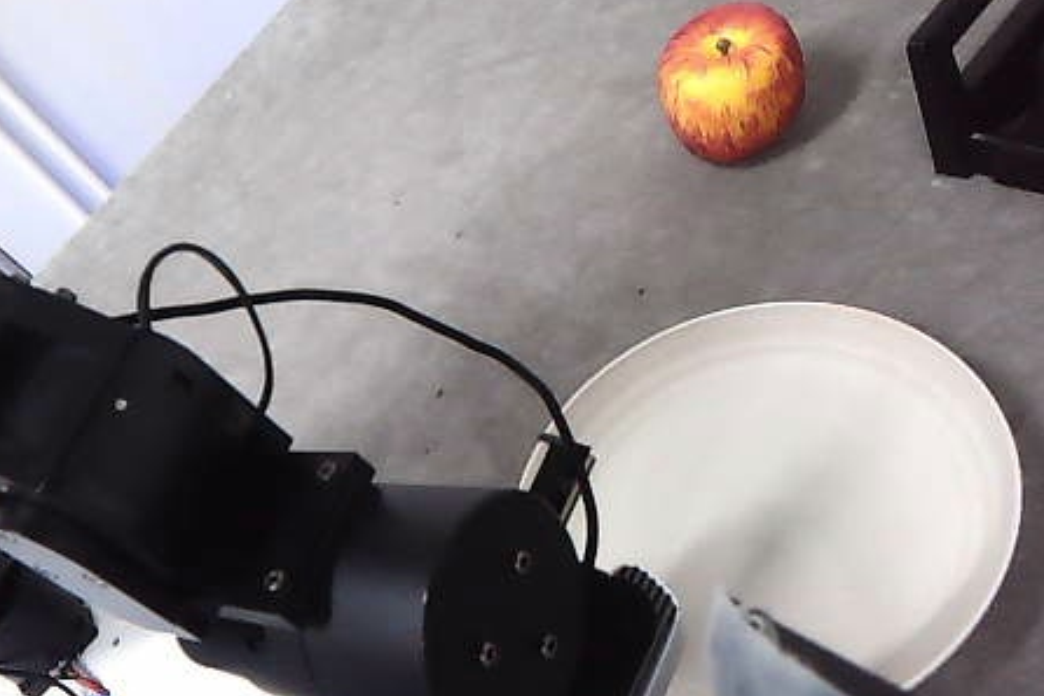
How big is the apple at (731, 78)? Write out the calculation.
Actual span ≈ 7.8 cm
Endpoints: (705, 10), (762, 154)
Apparent span = sqrt((762 - 705)^2 + (154 - 10)^2) = 155 px
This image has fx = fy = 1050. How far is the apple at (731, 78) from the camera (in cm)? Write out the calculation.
Distance from the camera = focal length * actual span / apparent span = 1050 * 7.8 / 155 = 52.8 cm
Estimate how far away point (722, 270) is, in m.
0.527
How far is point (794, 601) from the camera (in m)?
0.418
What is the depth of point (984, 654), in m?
0.374
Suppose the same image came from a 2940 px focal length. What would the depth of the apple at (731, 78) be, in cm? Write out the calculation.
Distance from the camera = focal length * actual span / apparent span = 2940 * 7.8 / 155 = 147.9 cm
